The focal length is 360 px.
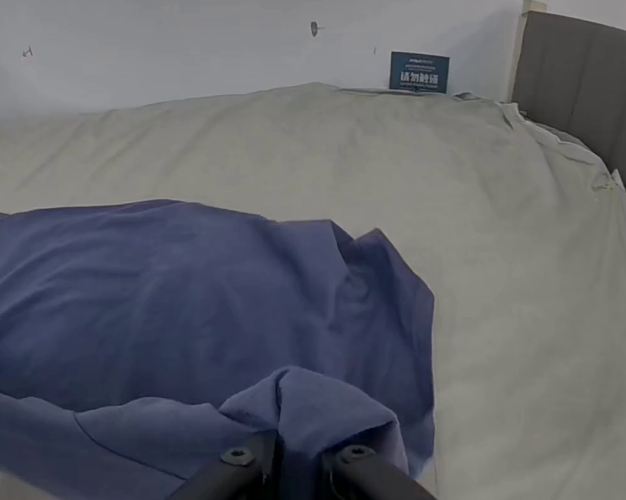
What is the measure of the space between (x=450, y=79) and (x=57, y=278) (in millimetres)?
1110

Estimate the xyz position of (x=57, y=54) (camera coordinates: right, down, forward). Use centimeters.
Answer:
(-84.6, -68.0, 90.0)

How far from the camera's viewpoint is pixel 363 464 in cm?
7.6

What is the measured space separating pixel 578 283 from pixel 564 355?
10.8cm

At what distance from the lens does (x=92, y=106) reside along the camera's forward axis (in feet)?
3.364

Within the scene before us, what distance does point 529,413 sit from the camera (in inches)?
9.24

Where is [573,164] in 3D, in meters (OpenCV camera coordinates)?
(0.483, -0.166, 0.548)

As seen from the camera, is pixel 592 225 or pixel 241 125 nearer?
pixel 592 225

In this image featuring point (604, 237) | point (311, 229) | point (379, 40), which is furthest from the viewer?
point (379, 40)

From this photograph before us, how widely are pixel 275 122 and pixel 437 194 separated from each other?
385 mm

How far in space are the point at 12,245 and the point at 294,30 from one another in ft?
2.938

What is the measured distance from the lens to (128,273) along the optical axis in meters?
0.339

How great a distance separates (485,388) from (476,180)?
0.340 metres

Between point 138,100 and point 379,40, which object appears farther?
point 138,100

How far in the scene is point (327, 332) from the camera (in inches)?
10.80

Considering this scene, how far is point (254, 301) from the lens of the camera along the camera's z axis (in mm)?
301

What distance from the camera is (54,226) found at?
418 mm

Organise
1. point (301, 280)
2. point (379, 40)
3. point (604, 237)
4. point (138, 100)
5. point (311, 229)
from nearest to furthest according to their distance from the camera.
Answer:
point (301, 280), point (311, 229), point (604, 237), point (379, 40), point (138, 100)

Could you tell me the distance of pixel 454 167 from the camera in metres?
0.529

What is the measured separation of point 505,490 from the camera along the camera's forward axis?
7.56 inches

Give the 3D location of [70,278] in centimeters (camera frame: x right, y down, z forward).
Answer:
(-26.4, 2.7, 33.4)

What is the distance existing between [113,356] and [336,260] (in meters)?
0.212

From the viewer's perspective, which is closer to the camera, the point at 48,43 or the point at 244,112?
the point at 244,112
